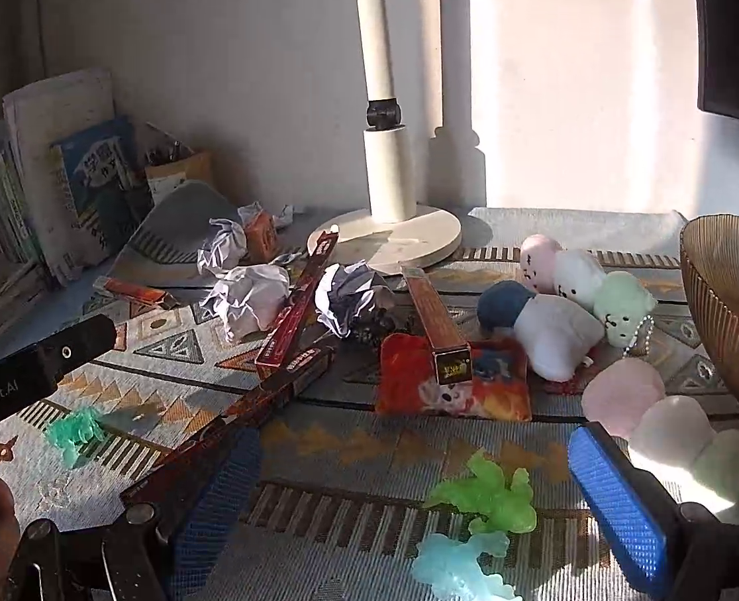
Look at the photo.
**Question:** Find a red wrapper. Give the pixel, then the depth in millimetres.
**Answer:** (449, 376), 189 millimeters

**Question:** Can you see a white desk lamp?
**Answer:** yes

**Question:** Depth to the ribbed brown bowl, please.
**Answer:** 232 millimeters

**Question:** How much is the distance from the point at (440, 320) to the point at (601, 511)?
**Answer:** 150 millimeters

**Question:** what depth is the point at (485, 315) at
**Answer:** 249 millimeters

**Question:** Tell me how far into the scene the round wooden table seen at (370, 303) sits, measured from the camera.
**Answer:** I can't answer that: there isn't a round wooden table in the photo.

